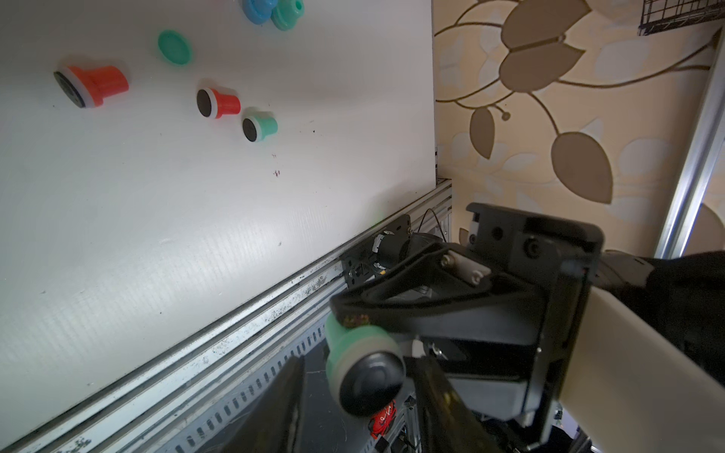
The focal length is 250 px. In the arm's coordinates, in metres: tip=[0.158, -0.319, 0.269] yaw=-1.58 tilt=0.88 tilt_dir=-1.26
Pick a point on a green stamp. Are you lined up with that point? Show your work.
Green stamp: at (363, 365)
Where the gripper would land if lowered vertically: (362, 368)
Offset right in the picture ≈ -0.004 m
Offset up in the picture ≈ 0.006 m
Picture right, in the arm's axes = (cos(yaw), sin(yaw)) = (cos(-1.58), sin(-1.58)) = (-0.009, -1.000)
Picture up, in the arm's axes = (-sin(yaw), cos(yaw)) = (1.000, -0.009)
Move = offset right × picture right + offset up × picture up = -0.004 × (-0.009, -1.000) + 0.006 × (1.000, -0.009) = (0.006, 0.004) m
Goal = tip + move = (0.158, -0.319) + (0.006, 0.004) = (0.164, -0.315) m
Distance to move = √(0.006² + 0.004²) = 0.007 m
Lined up (within 0.02 m)? 0.007 < 0.02, so yes
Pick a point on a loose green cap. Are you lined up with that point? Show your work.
Loose green cap: at (175, 46)
Where the gripper would land if lowered vertically: (362, 368)
Offset right in the picture ≈ 0.021 m (measured parallel to the ground, though from here the point appears left of the landing spot)
Offset up in the picture ≈ 0.169 m
Picture right, in the arm's axes = (cos(yaw), sin(yaw)) = (cos(-1.58), sin(-1.58)) = (-0.009, -1.000)
Picture up, in the arm's axes = (-sin(yaw), cos(yaw)) = (1.000, -0.009)
Move = offset right × picture right + offset up × picture up = 0.021 × (-0.009, -1.000) + 0.169 × (1.000, -0.009) = (0.169, -0.023) m
Goal = tip + move = (0.158, -0.319) + (0.169, -0.023) = (0.327, -0.342) m
Distance to move = √(0.169² + (-0.023)²) = 0.171 m
Lined up (within 0.02 m)? 0.171 ≥ 0.02, so no
